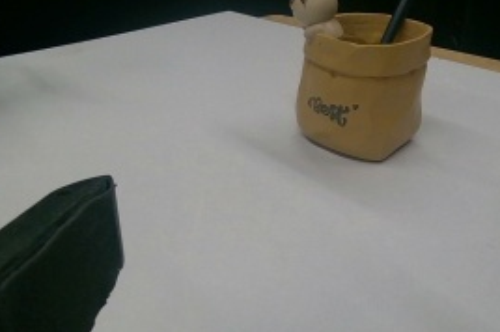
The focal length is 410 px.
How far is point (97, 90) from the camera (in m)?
0.40
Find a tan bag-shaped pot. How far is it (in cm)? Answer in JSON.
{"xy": [362, 90], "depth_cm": 23.7}
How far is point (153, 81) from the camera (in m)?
0.41
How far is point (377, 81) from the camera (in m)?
0.23
